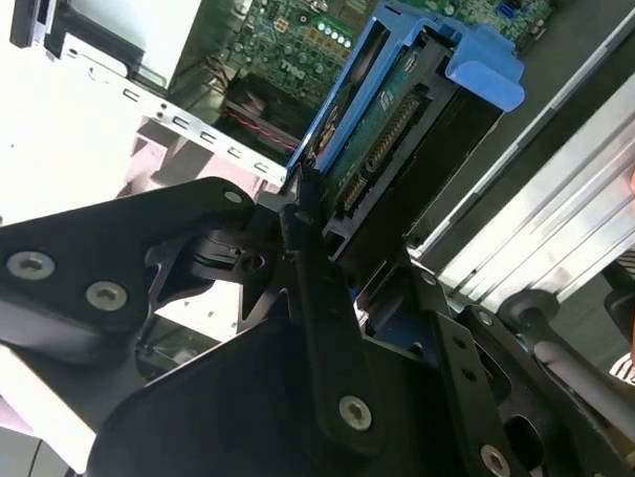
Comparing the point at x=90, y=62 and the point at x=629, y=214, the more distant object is the point at x=629, y=214.
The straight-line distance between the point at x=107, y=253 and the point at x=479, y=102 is 9 centimeters.
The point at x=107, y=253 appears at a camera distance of 8 centimeters.
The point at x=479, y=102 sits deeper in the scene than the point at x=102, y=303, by 3 centimeters.
